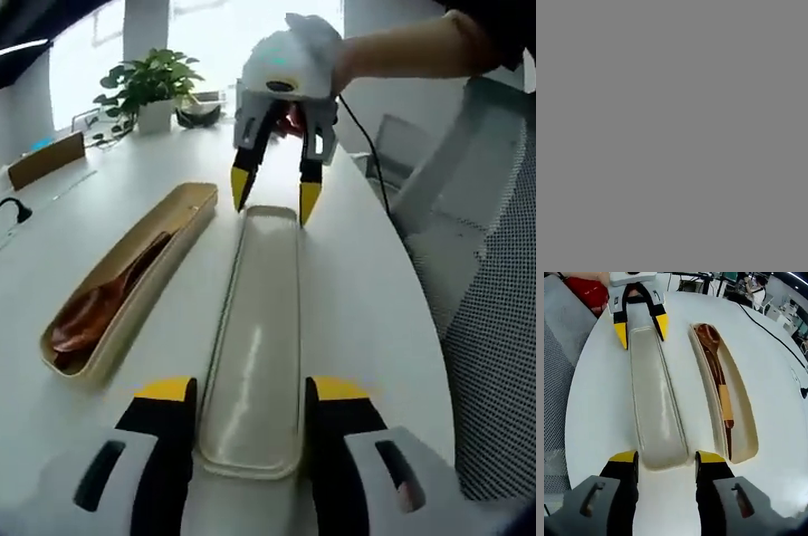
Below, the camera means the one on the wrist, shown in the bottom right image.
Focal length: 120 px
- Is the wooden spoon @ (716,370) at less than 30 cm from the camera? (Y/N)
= Y.
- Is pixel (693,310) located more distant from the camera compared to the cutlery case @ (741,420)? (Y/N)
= Y.
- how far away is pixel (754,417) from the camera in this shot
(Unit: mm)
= 151
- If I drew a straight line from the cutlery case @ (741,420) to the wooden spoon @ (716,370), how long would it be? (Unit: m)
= 0.076
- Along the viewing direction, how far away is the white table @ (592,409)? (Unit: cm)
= 13.0
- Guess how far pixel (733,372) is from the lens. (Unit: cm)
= 15.7
